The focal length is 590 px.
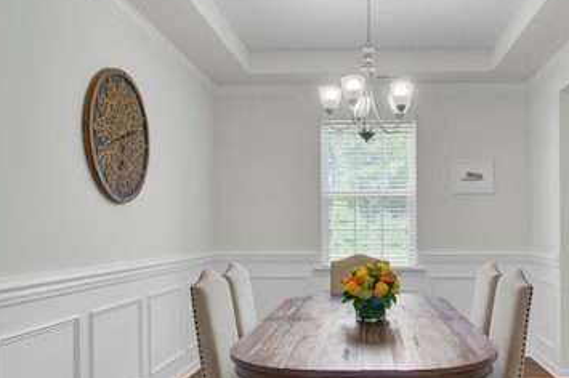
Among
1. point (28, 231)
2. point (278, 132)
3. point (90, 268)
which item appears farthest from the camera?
point (278, 132)

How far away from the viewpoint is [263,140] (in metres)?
5.47

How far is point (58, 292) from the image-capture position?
290cm

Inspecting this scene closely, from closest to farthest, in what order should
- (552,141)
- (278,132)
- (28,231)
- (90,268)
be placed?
1. (28,231)
2. (90,268)
3. (552,141)
4. (278,132)

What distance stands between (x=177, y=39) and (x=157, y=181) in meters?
1.00

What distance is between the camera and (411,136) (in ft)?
17.1

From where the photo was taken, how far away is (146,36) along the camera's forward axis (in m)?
4.05

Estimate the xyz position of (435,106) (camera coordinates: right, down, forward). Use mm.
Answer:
(1359, -742, 5233)

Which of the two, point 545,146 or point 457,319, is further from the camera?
point 545,146

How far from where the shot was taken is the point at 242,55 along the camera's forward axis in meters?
4.90

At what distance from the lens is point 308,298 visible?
12.2 ft

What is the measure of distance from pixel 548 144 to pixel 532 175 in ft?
1.63

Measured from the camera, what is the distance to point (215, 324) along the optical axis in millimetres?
2370

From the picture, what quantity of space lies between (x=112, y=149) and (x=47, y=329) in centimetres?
110

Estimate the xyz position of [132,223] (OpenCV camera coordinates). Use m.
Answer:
(-0.91, 0.22, 3.74)

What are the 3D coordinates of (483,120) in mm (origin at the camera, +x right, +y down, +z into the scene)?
(1786, -615, 5157)

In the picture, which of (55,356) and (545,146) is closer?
(55,356)

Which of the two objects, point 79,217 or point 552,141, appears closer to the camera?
point 79,217

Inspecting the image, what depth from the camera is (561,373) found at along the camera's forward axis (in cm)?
412

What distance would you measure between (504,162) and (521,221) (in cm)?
56

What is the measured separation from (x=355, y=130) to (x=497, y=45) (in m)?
1.44

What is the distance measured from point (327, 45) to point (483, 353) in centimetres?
336

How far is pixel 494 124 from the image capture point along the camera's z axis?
5144mm
